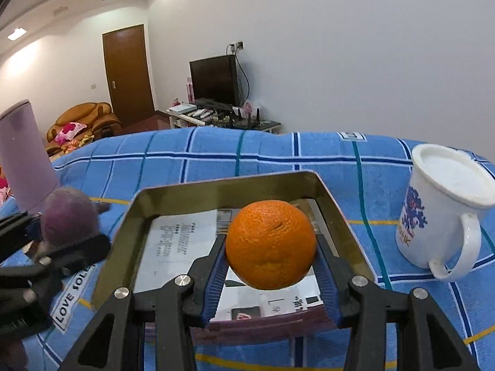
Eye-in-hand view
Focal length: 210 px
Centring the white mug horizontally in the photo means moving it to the left.
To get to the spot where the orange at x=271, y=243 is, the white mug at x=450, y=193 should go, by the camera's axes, 13.0 cm to the left, 2.0 cm down and 1.9 cm back.
